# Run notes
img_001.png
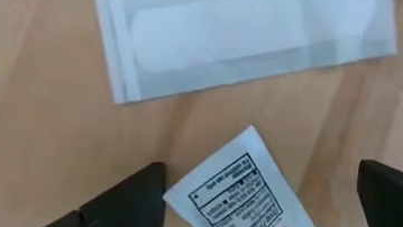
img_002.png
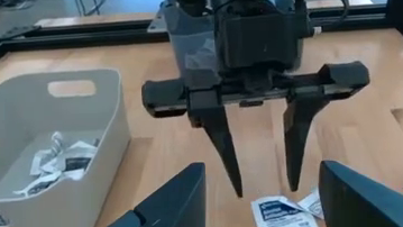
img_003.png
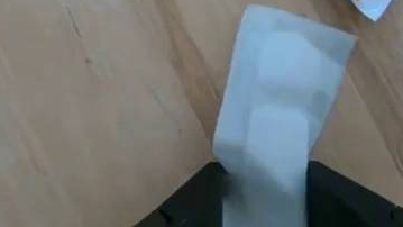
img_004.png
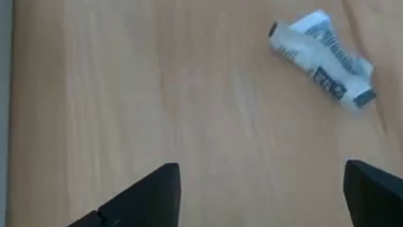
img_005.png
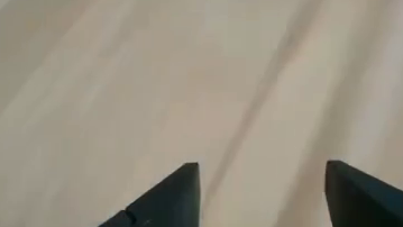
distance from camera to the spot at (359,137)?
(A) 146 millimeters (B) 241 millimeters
(B)
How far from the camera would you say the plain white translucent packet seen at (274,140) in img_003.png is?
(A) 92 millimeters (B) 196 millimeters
(A)
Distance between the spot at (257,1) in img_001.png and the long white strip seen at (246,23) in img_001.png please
7 millimeters
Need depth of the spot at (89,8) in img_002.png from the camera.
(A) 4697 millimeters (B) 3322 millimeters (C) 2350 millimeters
(B)
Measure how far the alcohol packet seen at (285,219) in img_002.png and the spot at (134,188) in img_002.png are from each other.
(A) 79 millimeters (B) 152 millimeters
(B)
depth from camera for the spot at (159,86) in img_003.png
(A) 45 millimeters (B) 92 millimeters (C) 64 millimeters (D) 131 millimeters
(B)
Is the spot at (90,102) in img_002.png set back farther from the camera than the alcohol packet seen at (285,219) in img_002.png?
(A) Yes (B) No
(A)
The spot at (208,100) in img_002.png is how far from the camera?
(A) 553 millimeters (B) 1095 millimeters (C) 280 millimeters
(C)
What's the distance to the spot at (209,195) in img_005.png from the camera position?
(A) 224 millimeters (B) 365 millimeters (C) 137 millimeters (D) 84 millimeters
(A)
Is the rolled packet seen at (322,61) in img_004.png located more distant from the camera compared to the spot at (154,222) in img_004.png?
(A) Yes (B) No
(A)
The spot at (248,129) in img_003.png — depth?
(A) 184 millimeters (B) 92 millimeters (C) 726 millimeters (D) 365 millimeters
(B)
